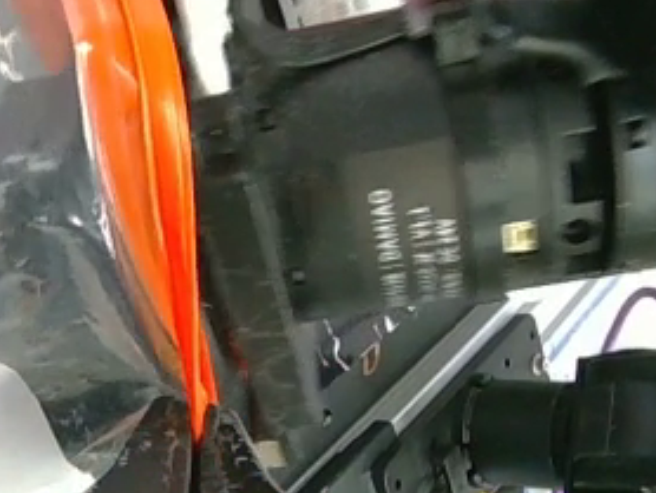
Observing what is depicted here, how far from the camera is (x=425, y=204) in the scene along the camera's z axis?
0.536ft

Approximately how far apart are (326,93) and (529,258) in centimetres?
4.7

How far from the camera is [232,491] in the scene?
0.342 ft

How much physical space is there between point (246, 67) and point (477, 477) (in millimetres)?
429

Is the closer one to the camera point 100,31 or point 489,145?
point 100,31

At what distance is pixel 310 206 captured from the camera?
164 mm

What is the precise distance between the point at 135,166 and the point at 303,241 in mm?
43

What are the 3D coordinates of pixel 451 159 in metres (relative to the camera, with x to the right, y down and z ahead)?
(0.020, -0.015, 0.161)

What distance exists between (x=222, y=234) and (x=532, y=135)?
5.4 centimetres

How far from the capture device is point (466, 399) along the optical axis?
1.817 ft

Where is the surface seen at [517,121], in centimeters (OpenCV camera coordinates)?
(3.1, -2.1, 16.0)

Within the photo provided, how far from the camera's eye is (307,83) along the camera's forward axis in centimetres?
16.8

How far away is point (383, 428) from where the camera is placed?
0.50 m

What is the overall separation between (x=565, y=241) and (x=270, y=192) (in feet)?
0.17

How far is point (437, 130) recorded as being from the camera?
161 millimetres

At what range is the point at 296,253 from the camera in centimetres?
16.7

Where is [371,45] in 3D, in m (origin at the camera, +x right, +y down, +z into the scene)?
(0.007, -0.036, 0.171)

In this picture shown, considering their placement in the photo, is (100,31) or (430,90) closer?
(100,31)

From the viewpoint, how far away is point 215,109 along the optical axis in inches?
6.05

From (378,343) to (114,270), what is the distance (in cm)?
39.6
